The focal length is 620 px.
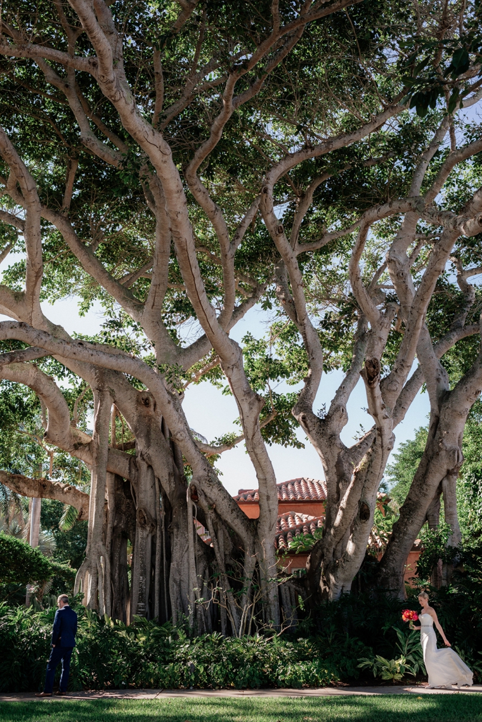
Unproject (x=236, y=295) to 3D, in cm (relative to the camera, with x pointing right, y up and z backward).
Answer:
(-10, 151, -1437)

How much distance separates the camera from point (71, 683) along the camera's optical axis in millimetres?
7602

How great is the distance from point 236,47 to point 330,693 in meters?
9.50

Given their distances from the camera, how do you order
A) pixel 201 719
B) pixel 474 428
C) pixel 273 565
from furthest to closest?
pixel 474 428 → pixel 273 565 → pixel 201 719

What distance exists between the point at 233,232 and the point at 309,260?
74.9 inches

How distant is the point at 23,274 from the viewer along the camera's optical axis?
13.0 meters

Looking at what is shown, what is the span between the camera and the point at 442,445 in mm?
10086

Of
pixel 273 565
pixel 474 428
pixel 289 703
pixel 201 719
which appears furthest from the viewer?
pixel 474 428

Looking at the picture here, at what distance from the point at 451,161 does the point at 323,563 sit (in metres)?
6.44

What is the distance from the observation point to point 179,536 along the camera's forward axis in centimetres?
1020

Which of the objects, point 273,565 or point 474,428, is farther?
point 474,428

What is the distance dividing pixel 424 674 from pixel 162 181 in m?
7.47

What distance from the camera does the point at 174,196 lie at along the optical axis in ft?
25.8

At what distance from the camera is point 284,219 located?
12445mm

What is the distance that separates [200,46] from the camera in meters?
8.85

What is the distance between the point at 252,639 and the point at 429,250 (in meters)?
9.13

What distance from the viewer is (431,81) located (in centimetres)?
438

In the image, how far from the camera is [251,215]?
409 inches

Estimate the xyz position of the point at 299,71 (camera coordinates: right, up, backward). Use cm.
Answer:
(97, 480, -1029)

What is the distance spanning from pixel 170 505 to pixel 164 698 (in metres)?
3.93

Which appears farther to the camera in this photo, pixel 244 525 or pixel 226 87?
pixel 244 525

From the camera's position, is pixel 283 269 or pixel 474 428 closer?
pixel 283 269

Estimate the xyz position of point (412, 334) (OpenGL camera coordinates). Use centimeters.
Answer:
(253, 39, -918)
